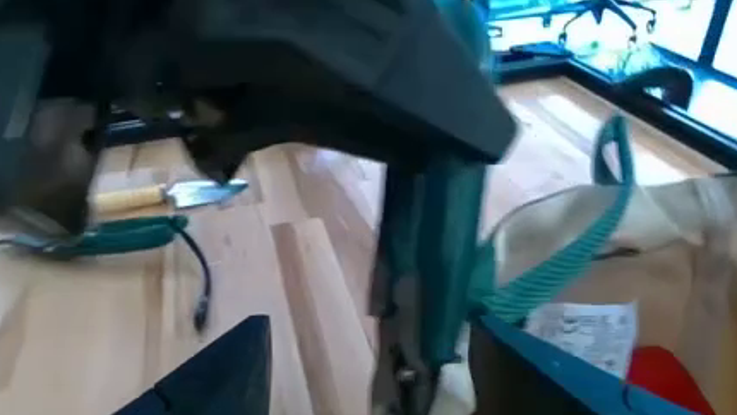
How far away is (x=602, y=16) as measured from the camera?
359.7 cm

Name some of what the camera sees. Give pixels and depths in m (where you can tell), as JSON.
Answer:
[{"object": "red glove", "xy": [669, 384]}, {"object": "hanging shears", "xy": [412, 326], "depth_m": 0.140}]

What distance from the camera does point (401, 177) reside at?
5.79 inches

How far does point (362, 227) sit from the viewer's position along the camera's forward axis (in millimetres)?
462

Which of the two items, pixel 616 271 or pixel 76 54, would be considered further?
pixel 616 271

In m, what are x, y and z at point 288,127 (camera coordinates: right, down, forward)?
(-0.022, -0.022, 0.152)

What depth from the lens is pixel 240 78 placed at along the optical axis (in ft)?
0.393

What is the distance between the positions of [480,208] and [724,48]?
145.81 inches

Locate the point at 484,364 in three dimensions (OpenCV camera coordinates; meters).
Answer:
(0.020, 0.028, 0.098)

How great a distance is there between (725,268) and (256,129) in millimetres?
193

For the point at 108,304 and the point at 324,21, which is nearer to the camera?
the point at 324,21

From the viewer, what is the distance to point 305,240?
44.7cm

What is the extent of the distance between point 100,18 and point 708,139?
554mm

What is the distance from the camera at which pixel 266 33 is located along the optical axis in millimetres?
110

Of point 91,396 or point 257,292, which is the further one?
point 257,292

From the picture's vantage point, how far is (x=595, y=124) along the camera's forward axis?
1.990ft

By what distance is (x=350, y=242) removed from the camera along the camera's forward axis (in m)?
0.443

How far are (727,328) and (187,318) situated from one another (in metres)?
0.306
